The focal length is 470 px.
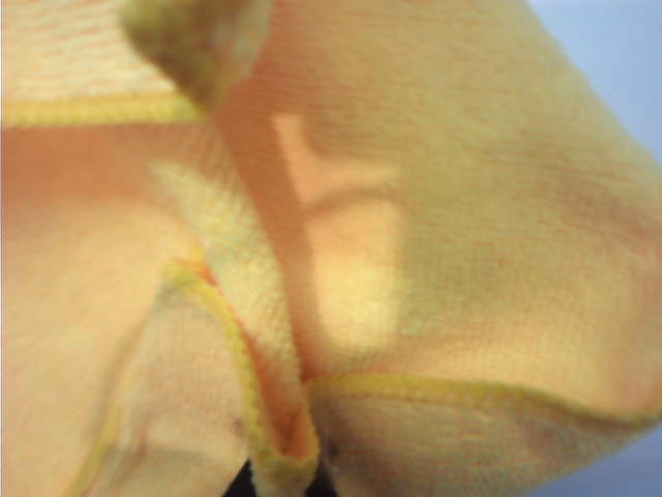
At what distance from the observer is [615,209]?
9.9 cm

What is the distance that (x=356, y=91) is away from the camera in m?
0.101

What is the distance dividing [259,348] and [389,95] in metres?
0.060

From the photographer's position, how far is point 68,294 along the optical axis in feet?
0.398

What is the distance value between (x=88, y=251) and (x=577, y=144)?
117 millimetres

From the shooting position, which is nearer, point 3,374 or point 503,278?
point 503,278

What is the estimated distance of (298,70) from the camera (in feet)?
0.331

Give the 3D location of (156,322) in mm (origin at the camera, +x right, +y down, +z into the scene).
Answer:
(-42, 17, 109)

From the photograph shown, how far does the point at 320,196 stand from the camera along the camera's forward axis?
106 mm

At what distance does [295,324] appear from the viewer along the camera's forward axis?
0.347ft

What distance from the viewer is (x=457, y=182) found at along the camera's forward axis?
101mm

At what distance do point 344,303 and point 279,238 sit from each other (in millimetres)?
21

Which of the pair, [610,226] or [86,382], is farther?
[86,382]

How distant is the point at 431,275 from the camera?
10.2 centimetres

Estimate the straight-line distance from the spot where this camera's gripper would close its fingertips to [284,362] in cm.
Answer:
1.3

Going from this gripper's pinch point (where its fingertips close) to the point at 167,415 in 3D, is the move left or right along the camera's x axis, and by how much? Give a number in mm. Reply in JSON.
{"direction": "left", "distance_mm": 31}

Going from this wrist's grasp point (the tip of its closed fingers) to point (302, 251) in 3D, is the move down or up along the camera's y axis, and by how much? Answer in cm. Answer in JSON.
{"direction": "up", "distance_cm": 3.6}

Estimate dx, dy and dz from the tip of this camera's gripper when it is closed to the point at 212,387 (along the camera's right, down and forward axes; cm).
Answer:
(-1.9, -0.6, 0.9)

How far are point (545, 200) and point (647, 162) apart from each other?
21 mm

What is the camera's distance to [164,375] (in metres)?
0.110

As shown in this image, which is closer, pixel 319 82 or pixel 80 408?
pixel 319 82

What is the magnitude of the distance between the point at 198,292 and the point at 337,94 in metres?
0.052

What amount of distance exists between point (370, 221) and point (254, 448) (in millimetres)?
52

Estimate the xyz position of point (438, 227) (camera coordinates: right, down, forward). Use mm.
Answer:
(22, -4, 102)

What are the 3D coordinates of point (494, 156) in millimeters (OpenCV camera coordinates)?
(34, -19, 100)
